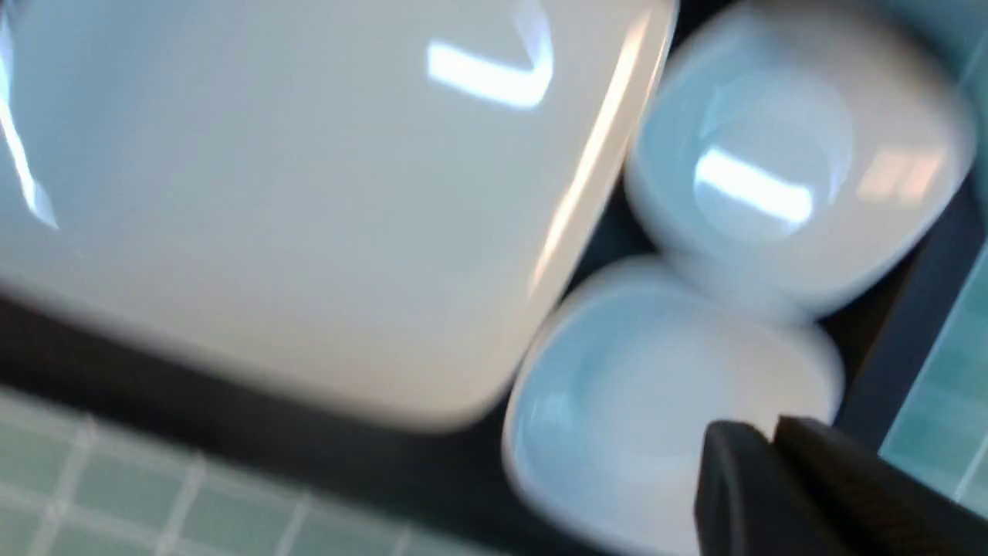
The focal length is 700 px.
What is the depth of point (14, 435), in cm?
30.3
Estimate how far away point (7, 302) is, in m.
0.289
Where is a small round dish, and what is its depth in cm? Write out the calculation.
Location: (800, 159)
Endpoints: (662, 82), (941, 211)
Size in the image = √((941 - 662)² + (211 - 82)²) = 307 px
Actual size ≈ 13.0 cm
Depth = focal length × actual size / size in the image = 700 × 13.0 / 307 = 29.6 cm
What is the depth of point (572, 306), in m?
0.295
